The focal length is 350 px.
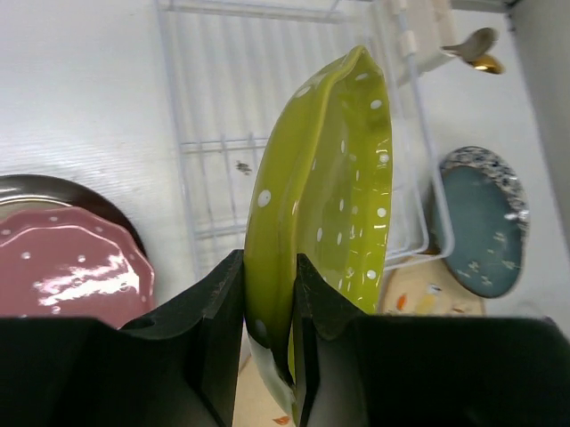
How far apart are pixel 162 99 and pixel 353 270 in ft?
1.092

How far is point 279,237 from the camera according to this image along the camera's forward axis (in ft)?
0.379

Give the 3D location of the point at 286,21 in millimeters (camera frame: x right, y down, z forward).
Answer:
(7, -294, 515)

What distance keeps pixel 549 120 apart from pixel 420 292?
52.1cm

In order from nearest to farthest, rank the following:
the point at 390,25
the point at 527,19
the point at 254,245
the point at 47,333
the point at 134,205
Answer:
the point at 47,333
the point at 254,245
the point at 134,205
the point at 390,25
the point at 527,19

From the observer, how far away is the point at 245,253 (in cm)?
12.5

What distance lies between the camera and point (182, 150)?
43.4 cm

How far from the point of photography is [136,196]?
1.343 feet

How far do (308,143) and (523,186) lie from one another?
0.690 m

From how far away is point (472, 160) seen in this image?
23.04 inches

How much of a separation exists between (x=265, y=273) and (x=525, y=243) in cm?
68.4

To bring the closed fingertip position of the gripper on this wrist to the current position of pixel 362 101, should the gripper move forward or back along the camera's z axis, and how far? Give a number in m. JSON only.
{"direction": "forward", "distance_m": 0.061}

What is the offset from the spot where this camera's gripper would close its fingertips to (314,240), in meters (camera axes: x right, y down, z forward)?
(0.024, -0.005, 0.043)

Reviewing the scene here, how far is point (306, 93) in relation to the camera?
0.444ft

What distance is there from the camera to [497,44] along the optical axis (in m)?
0.678

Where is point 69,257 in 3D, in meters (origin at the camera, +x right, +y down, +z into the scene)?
(-0.215, 0.040, 0.351)

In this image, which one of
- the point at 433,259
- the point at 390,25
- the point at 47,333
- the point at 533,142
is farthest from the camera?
the point at 533,142

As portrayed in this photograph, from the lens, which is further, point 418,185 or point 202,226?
point 418,185

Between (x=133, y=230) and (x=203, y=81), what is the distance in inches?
8.66

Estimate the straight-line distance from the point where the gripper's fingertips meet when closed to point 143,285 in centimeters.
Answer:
25.3

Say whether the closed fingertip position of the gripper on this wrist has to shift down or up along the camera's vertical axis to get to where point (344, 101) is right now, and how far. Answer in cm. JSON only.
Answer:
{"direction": "up", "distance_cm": 8.4}

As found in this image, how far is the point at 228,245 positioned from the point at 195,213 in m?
0.057

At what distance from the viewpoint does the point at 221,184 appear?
0.446 metres

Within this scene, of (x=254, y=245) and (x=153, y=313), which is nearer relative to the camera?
(x=153, y=313)

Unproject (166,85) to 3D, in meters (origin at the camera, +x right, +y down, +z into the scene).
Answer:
(-0.147, -0.169, 0.440)

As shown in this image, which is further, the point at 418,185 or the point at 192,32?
the point at 418,185

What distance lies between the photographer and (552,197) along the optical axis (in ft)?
2.211
